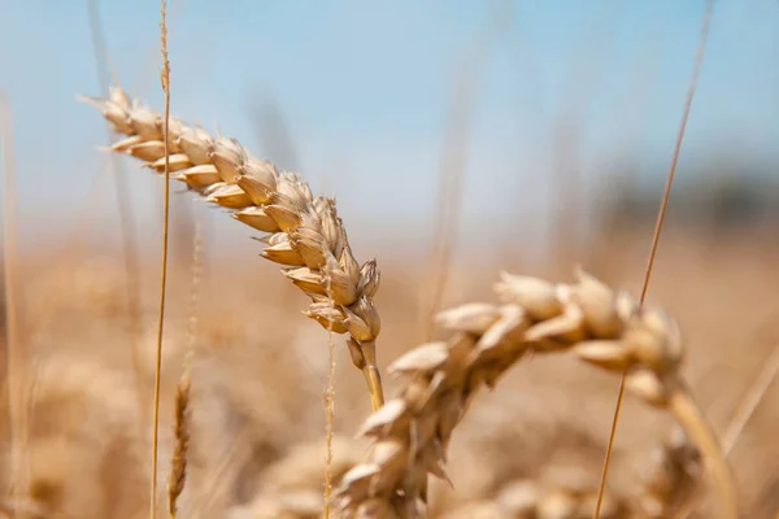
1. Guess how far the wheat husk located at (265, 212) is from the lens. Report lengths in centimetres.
21.4 cm
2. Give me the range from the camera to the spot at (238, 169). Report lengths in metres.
0.214 m
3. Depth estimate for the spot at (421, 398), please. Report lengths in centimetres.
18.6 cm
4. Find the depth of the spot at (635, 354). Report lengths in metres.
0.164 m
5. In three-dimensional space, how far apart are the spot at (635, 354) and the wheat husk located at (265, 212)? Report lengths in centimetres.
8.9 cm
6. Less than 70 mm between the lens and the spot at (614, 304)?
no
